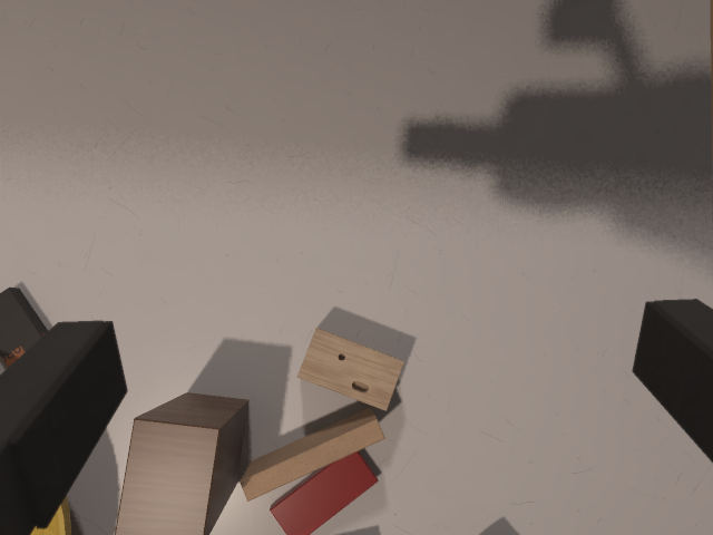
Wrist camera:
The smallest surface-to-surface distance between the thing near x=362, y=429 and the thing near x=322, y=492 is 0.2 inches.
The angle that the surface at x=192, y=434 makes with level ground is 0 deg.
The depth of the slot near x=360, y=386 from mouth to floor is 0.3 inches.
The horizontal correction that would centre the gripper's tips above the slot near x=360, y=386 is 1.6 inches.
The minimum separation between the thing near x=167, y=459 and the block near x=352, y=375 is 1.7 inches.
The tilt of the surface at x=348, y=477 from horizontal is 0 deg.
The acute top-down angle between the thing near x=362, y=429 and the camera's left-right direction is 23 deg.
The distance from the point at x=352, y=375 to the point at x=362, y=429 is 1.4 inches.
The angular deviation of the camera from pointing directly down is 7 deg.
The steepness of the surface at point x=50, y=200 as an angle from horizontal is 0 deg.
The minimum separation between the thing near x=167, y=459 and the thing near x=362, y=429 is 0.3 inches.
